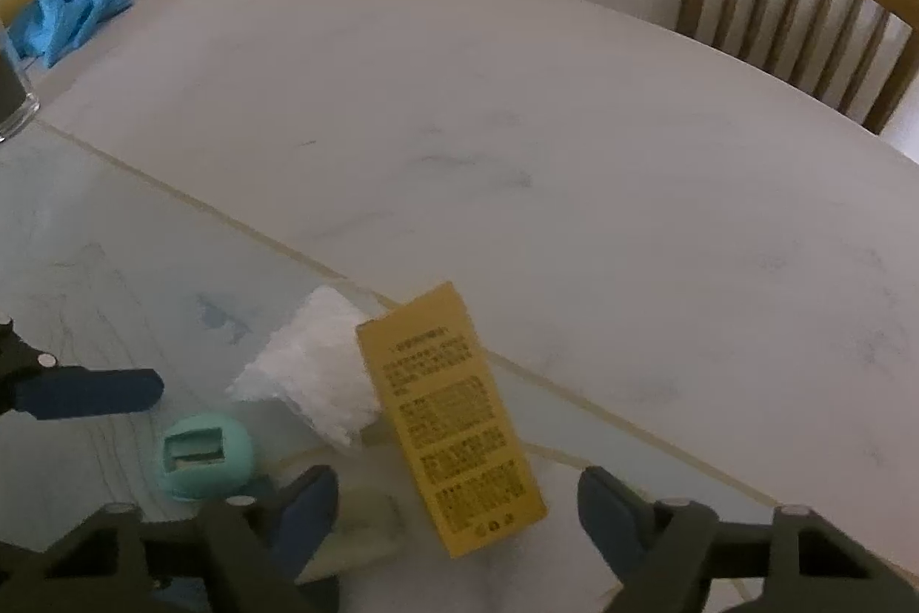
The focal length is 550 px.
Query: Let me know the depth of the teal pencil sharpener.
Result: 168 millimetres
Query: I'm curious how long the yellow box is.
Result: 70 millimetres
Query: I'm about to grab the yellow box. How wide is it?
Result: 31 millimetres
Query: The white plastic bag at (318, 365) to the yellow box at (452, 428), how far?
Result: 59 millimetres
Query: Depth to the blue cloth, please.
Result: 353 millimetres
Query: Which of these is closer to the viewer: the yellow box or the white plastic bag?
Result: the yellow box
